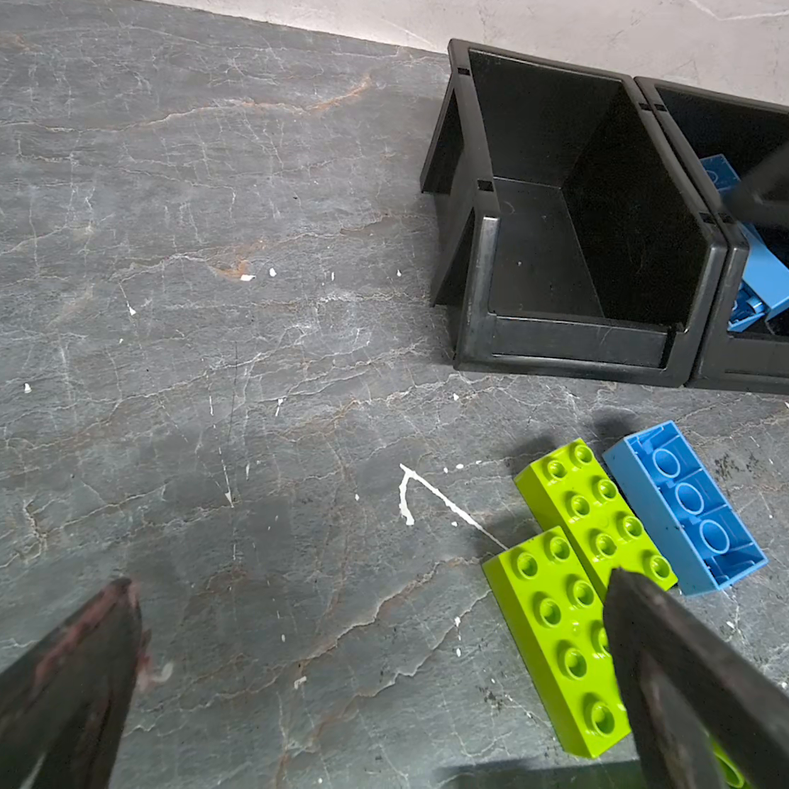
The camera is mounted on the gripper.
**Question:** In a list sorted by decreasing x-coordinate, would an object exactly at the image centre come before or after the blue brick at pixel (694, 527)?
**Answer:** after

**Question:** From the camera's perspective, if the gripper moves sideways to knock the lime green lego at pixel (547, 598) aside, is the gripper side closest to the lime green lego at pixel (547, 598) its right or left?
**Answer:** right

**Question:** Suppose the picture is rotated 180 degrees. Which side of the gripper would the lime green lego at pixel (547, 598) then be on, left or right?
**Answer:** left

